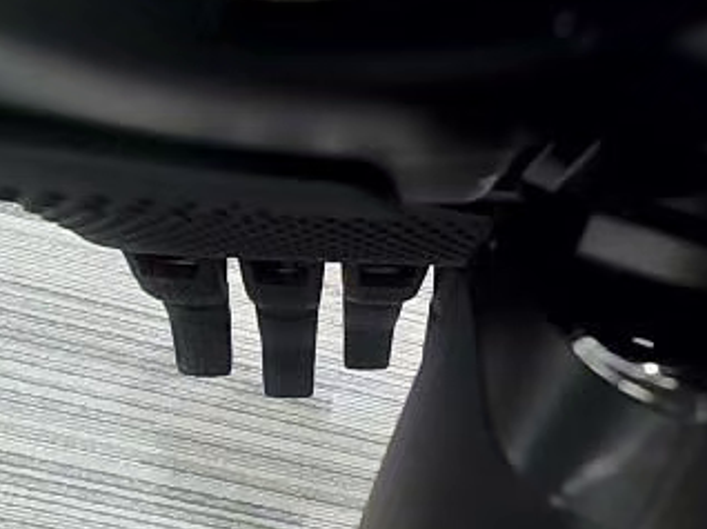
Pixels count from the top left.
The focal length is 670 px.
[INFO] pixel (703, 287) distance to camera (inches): 2.5
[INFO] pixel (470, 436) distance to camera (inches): 2.6
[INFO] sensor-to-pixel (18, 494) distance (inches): 19.4
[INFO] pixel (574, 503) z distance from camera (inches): 2.3
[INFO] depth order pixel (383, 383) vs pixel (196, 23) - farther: pixel (383, 383)
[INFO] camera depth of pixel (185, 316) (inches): 6.6
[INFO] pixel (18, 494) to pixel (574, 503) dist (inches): 21.0
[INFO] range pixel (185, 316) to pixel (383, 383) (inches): 16.1
